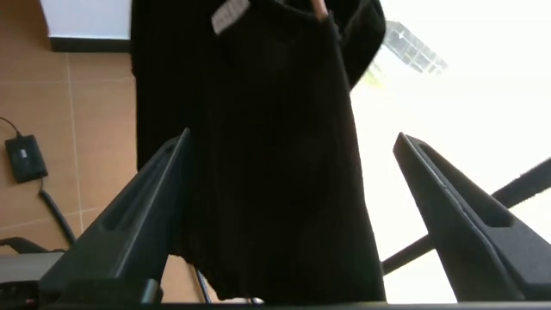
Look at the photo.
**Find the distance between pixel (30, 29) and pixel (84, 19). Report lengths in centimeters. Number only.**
36.0

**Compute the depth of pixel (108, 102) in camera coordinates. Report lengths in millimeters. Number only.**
1450

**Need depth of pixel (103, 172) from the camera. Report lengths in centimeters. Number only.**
120.3

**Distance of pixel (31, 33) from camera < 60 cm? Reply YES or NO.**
NO

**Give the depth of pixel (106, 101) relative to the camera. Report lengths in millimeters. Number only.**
1444

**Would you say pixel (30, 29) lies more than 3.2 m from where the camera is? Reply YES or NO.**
NO

